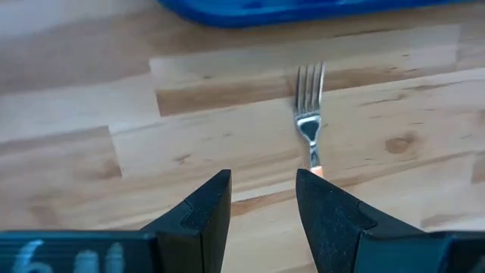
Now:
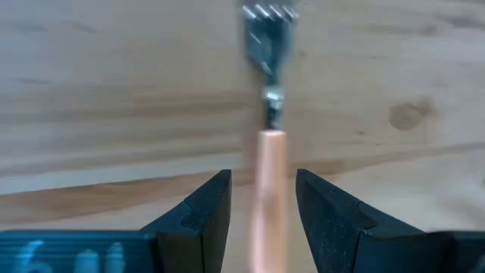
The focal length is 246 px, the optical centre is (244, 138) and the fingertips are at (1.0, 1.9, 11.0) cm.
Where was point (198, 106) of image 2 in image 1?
[275, 159]
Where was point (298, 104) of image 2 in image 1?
[327, 149]
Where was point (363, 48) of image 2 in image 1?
[361, 114]
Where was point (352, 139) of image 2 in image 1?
[362, 163]
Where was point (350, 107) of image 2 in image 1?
[358, 146]
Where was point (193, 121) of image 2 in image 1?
[273, 167]
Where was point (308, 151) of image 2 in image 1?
[336, 174]
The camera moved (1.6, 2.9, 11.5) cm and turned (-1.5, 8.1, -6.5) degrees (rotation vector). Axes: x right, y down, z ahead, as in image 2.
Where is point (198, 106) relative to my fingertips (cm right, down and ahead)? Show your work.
Match in image 1: (275, 159)
Lens distortion: small
Without the rotation = (275, 159) rotated by (1.5, -8.1, 6.5) degrees = (238, 154)
Disparity in y = 154 - 106 = 48 px
Pixels from centre = 154 - 138 = 16 px
Depth = (focal length × move down - pixels from centre × move ahead) / disparity = (246 × 2.9 - 16 × 11.5) / 48 = (713.4 - 184) / 48 = 529.4 / 48 = 11.0 cm
Right of the camera = (x - centre x) × depth / focal length = (198 - 244) × 11.0 / 246 = -2.1 cm
Down from the camera = (y - centre y) × depth / focal length = (106 - 138) × 11.0 / 246 = -1.4 cm
Offset = (right, down, depth) - fingertips = (-2.1, -1.4, 11.0) - (1.0, 1.9, 11.0) = (-3.1, -3.3, 0.0) cm
Between the fingers? no
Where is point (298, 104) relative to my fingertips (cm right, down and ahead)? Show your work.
Match in image 1: (327, 149)
Lens distortion: small
Without the rotation = (327, 149) rotated by (1.5, -8.1, 6.5) degrees = (288, 149)
Disparity in y = 149 - 104 = 45 px
Pixels from centre = 149 - 138 = 11 px
Depth = (focal length × move down - pixels from centre × move ahead) / disparity = (246 × 2.9 - 11 × 11.5) / 45 = (713.4 - 126.5) / 45 = 586.9 / 45 = 13.0 cm
Right of the camera = (x - centre x) × depth / focal length = (298 - 244) × 13.0 / 246 = 2.9 cm
Down from the camera = (y - centre y) × depth / focal length = (104 - 138) × 13.0 / 246 = -1.8 cm
Offset = (right, down, depth) - fingertips = (2.9, -1.8, 13.0) - (1.0, 1.9, 11.0) = (1.9, -3.7, 2.0) cm
Between the fingers? no
